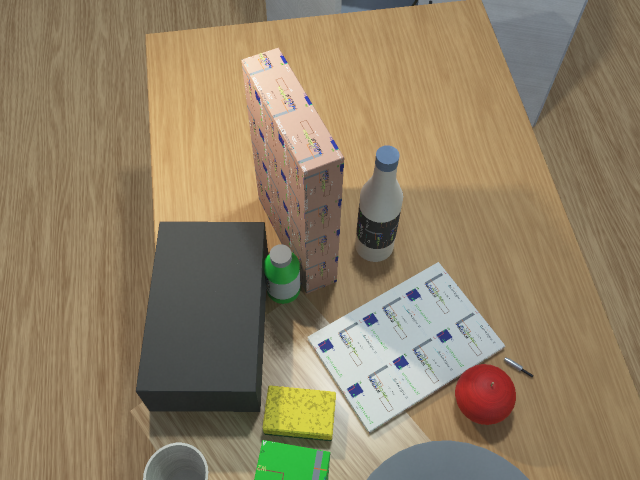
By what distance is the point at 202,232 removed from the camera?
0.998 metres

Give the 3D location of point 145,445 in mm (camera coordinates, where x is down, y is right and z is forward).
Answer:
(450, -382, 1530)

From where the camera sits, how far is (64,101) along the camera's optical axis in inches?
79.69

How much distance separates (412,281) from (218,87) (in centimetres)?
50.7

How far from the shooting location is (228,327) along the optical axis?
92.4 centimetres

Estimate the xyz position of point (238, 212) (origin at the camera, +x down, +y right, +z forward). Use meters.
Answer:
(-0.044, -0.130, 1.118)

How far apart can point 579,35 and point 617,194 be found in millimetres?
595

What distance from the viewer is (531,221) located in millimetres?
1114

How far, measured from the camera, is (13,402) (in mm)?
1576

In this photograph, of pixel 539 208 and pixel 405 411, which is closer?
pixel 405 411

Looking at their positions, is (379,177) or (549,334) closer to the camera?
(379,177)

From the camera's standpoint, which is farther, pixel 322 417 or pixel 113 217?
pixel 113 217

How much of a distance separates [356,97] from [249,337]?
52.5 cm

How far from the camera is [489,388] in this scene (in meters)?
0.899

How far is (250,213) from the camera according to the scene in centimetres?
111.8

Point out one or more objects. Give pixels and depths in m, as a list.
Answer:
- bottle [282,274]: 0.968 m

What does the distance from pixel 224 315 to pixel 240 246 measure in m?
0.107

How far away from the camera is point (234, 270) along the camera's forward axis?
0.967 metres
